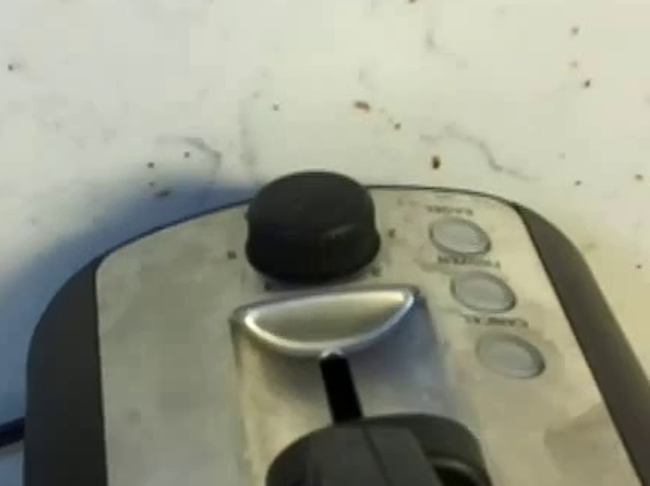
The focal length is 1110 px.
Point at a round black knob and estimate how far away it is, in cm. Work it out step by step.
Location: (312, 227)
Endpoints: (247, 228), (378, 228)
Size in pixels = 378 - 247 = 131 px
Physical size: about 2.7 cm
Distance from the camera = focal length * physical size / size in pixels = 1110 * 2.7 / 131 = 22.9 cm
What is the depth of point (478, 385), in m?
0.210
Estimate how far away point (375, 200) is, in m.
0.253
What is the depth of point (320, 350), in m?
0.232
